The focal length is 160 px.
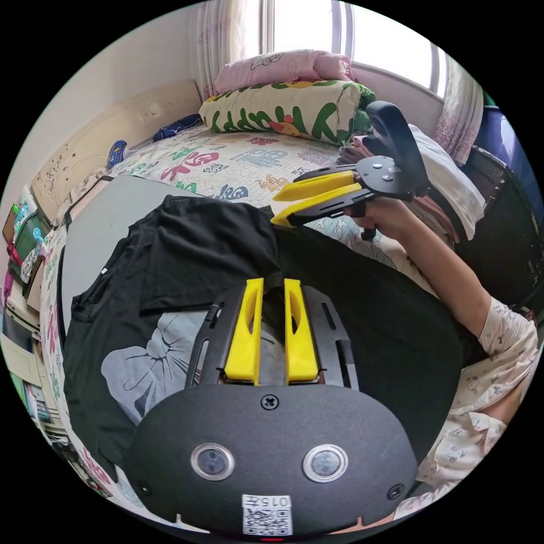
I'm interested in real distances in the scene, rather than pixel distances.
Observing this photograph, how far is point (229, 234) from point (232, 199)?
0.476ft

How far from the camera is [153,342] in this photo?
19.5cm

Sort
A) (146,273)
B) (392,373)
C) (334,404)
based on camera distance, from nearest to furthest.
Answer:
(334,404)
(392,373)
(146,273)

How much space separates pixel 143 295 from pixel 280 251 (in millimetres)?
257

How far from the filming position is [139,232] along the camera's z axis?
283mm

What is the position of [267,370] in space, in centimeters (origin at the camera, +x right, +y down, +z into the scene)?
(-1.0, 11.6, 17.8)

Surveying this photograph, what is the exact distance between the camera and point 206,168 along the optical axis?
46.5cm

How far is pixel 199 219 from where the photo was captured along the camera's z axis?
296 mm

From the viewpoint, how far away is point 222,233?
27.7cm

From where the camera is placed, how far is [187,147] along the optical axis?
0.694m

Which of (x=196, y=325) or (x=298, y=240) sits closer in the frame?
(x=196, y=325)

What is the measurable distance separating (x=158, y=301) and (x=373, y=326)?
1.139 ft

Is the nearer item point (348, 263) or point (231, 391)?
point (231, 391)

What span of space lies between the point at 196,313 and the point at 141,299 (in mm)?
118

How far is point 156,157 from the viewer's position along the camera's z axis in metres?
0.681

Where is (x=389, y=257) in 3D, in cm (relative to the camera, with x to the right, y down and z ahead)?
(24.5, -4.2, 28.9)

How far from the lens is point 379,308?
0.737ft

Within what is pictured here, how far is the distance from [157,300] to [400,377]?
40.9 centimetres

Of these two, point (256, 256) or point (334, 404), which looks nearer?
point (334, 404)

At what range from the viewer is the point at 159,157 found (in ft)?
2.184

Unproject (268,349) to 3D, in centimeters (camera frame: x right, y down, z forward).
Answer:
(-0.8, 9.4, 19.2)

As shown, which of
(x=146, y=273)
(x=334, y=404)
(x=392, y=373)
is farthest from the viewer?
(x=146, y=273)

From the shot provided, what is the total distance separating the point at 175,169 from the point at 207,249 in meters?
0.543
